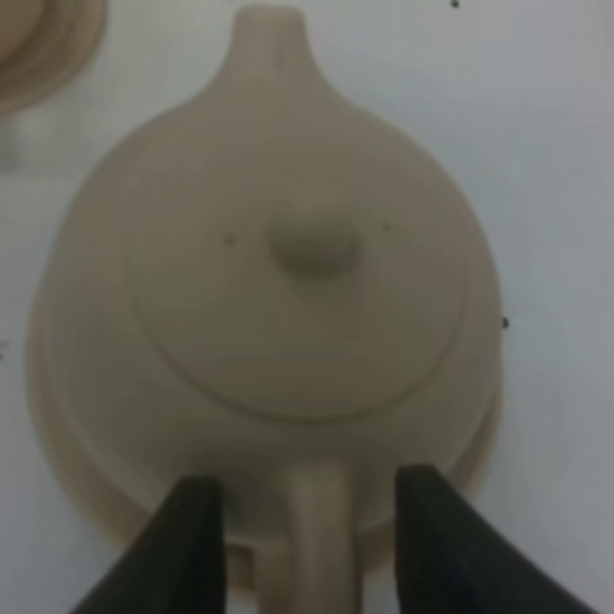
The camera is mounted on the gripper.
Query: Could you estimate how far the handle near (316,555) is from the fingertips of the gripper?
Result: 0.009 m
